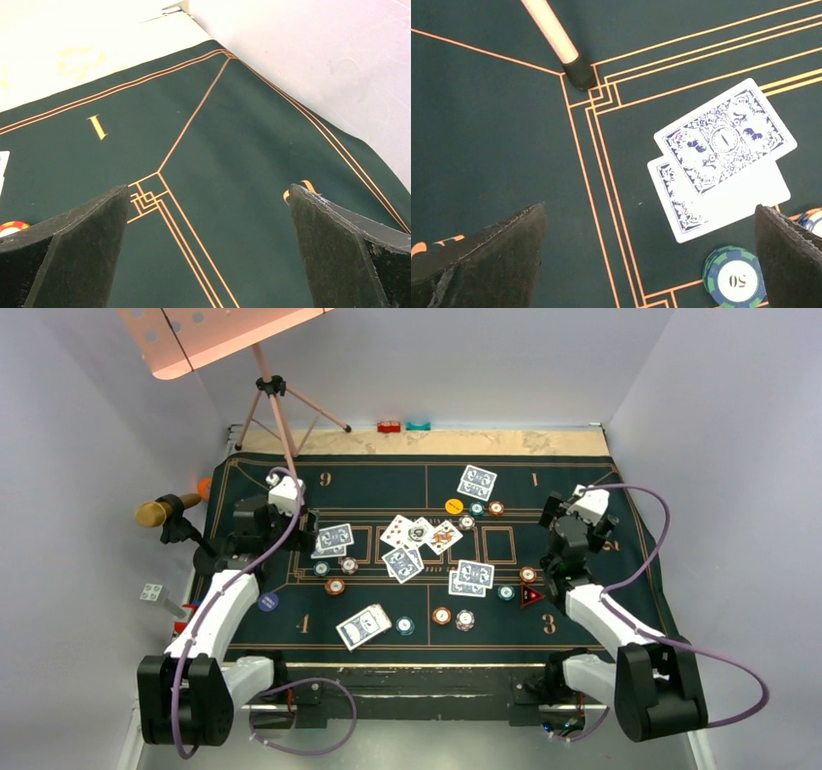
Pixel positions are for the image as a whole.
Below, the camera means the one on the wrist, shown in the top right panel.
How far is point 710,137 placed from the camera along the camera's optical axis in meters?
0.265

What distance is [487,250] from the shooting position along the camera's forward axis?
0.344 feet

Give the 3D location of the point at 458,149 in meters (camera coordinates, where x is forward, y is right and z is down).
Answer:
(0.301, -0.120, -0.003)

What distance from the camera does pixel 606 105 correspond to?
285 millimetres

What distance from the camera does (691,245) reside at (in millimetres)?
254

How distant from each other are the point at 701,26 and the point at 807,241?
8.87 inches

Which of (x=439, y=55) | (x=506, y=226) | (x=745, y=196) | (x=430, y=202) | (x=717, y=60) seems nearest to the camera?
(x=506, y=226)

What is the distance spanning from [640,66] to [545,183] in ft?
0.376

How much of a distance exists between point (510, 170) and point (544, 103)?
0.057m

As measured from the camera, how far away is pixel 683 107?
273mm

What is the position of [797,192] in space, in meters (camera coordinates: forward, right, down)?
(0.246, 0.130, 0.028)

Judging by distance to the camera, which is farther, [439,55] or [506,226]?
[439,55]

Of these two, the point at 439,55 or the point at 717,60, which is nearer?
the point at 717,60

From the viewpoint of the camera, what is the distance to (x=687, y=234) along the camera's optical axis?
25.6 centimetres

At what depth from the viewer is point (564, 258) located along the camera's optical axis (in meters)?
0.270

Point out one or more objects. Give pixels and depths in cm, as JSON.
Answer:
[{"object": "tripod stand leg", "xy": [537, 12], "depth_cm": 23.8}, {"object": "teal chip", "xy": [736, 279], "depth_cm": 23.2}]

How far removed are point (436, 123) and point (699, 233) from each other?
22.1 cm

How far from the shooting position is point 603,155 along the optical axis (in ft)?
0.913
